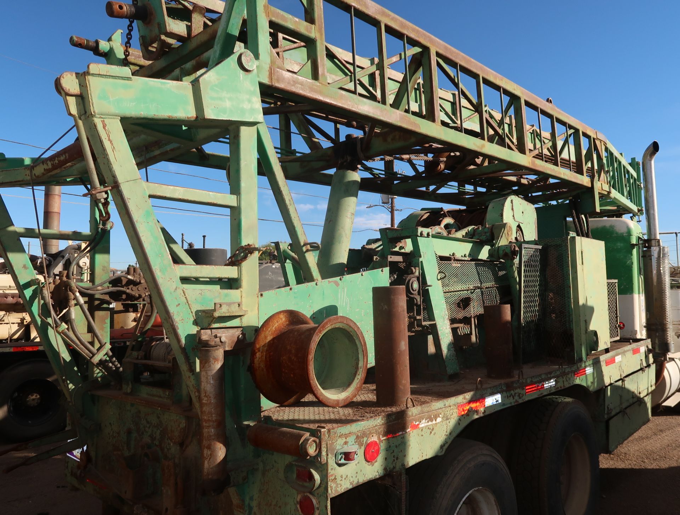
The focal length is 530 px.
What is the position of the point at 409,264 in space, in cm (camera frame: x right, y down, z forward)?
(54, 6, 409)

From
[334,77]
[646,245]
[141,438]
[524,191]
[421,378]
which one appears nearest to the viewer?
[141,438]

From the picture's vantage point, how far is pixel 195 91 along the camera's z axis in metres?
2.84

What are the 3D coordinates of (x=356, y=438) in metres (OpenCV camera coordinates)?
(0.08, 0.90, 2.61)

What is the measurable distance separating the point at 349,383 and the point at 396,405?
0.32 metres

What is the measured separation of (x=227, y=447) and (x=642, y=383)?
567 cm

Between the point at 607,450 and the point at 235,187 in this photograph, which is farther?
the point at 607,450

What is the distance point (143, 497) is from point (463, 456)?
1.93 meters

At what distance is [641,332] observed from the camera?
289 inches

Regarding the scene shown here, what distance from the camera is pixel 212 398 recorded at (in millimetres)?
2510

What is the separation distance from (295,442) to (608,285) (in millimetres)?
5056

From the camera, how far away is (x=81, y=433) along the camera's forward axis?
12.3 ft

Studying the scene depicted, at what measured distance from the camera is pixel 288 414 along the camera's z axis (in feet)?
9.95

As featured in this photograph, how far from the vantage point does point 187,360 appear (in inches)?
104

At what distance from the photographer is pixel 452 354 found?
4145mm

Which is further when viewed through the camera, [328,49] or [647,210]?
[647,210]

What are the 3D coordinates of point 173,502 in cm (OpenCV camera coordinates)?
(-88, 129, 277)

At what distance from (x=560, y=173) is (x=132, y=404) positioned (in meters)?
5.33

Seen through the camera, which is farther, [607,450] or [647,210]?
[647,210]

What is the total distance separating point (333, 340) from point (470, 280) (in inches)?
81.5

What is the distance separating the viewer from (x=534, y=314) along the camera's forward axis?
4953 millimetres

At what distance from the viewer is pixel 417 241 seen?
4.09 m

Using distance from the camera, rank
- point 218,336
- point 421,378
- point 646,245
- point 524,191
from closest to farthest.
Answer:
point 218,336, point 421,378, point 646,245, point 524,191
